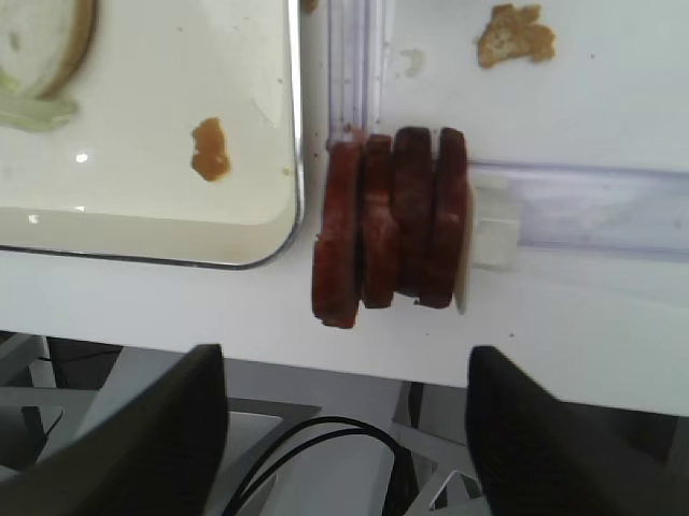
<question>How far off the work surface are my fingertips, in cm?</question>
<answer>10.9 cm</answer>
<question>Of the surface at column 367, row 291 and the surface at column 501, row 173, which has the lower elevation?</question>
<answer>The surface at column 501, row 173</answer>
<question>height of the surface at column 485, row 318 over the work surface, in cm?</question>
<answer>0.0 cm</answer>
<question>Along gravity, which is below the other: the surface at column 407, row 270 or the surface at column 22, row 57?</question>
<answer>The surface at column 22, row 57</answer>
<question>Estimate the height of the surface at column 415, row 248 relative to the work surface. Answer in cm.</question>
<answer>5.7 cm</answer>
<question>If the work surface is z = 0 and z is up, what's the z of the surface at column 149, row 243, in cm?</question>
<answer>1.8 cm</answer>
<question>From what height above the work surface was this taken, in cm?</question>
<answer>20.6 cm</answer>
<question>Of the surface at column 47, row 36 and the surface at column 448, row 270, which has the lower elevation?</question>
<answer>The surface at column 47, row 36</answer>
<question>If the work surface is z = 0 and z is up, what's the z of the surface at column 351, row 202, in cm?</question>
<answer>6.1 cm</answer>
